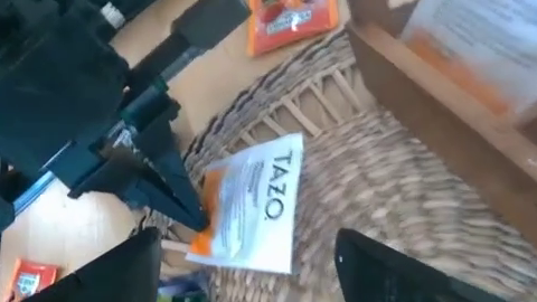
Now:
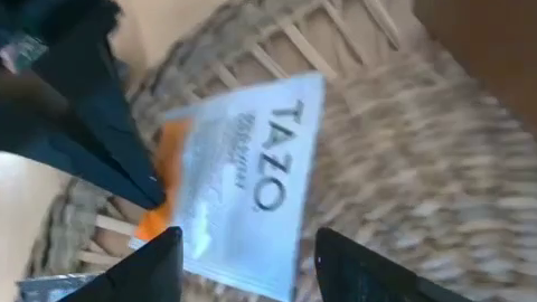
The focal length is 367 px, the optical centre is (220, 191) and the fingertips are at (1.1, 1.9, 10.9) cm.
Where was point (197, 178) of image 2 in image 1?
[230, 205]
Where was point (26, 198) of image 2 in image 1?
[109, 235]
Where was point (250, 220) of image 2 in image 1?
[263, 226]
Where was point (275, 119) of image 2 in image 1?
[276, 162]
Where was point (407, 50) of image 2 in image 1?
[365, 112]
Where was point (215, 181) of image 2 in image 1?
[241, 205]
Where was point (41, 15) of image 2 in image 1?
[134, 111]
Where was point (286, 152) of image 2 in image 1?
[283, 182]
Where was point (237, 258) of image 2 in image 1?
[255, 254]
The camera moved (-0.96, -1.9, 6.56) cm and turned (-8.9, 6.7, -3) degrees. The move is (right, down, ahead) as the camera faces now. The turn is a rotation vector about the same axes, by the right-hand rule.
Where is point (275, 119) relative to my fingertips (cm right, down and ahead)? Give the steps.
Match in image 1: (276, 162)
Lens distortion: small
With the camera's turn undone = (276, 162) rotated by (8.9, -6.7, 3) degrees = (236, 106)
Parallax in x = 236 - 275 = -39 px
Pixels from centre = 236 - 220 = 16 px
Depth = (focal length × move right - pixels from centre × move ahead) / parallax = (367 × (-0.96) - 16 × 6.56) / (-39) = (-352.32 - 104.96) / (-39) = -457.28 / (-39) = 11.7 cm
Right of the camera = (x - centre x) × depth / focal length = (275 - 220) × 11.7 / 367 = 1.8 cm
Down from the camera = (y - centre y) × depth / focal length = (119 - 191) × 11.7 / 367 = -2.3 cm
From the fingertips = (right, down, depth) - fingertips = (1.8, -2.3, 11.7) - (1.1, 1.9, 10.9) = (0.7, -4.2, 0.8) cm
Is that point where the fingertips would close? no
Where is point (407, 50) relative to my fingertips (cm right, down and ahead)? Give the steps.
Match in image 1: (365, 112)
Lens distortion: small
With the camera's turn undone = (365, 112) rotated by (8.9, -6.7, 3) degrees = (328, 61)
Parallax in x = 328 - 407 = -79 px
Pixels from centre = 328 - 220 = 108 px
Depth = (focal length × move right - pixels from centre × move ahead) / parallax = (367 × (-0.96) - 108 × 6.56) / (-79) = (-352.32 - 708.48) / (-79) = -1060.8 / (-79) = 13.4 cm
Right of the camera = (x - centre x) × depth / focal length = (407 - 220) × 13.4 / 367 = 6.8 cm
Down from the camera = (y - centre y) × depth / focal length = (50 - 191) × 13.4 / 367 = -5.1 cm
From the fingertips = (right, down, depth) - fingertips = (6.8, -5.1, 13.4) - (1.1, 1.9, 10.9) = (5.7, -7.0, 2.5) cm
Is that point where the fingertips would close? no
